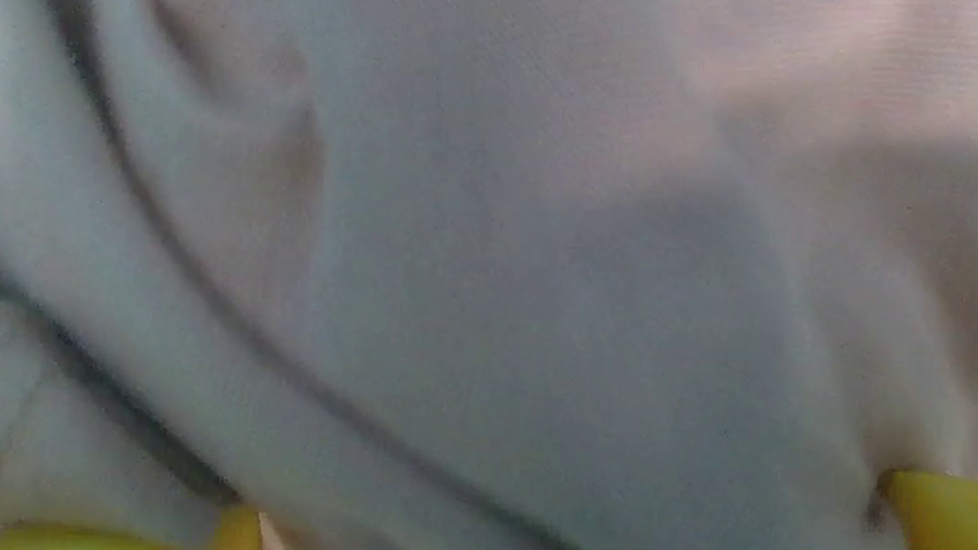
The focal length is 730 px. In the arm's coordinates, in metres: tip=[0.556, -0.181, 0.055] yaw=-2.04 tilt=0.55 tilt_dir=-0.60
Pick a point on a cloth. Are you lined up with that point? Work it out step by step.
Cloth: pixel (550, 157)
Spot straight below the gripper: (563, 507)
Error right in the image ≈ -0.002 m
Error up in the image ≈ 0.040 m
Image right, in the arm's axes = (cos(yaw), sin(yaw)) = (cos(-2.04), sin(-2.04)) = (-0.452, -0.892)
Image up, in the arm's axes = (-sin(yaw), cos(yaw)) = (0.892, -0.452)
Move = error right * image right + error up * image up = -0.002 * (-0.452, -0.892) + 0.040 * (0.892, -0.452) = (0.037, -0.016) m
Target = tip + move = (0.556, -0.181) + (0.037, -0.016) = (0.593, -0.197) m
Distance to move = sqrt(0.037^2 + (-0.016)^2) = 0.040 m
Lined up (within 0.02 m)? 0.040 >= 0.02, so no
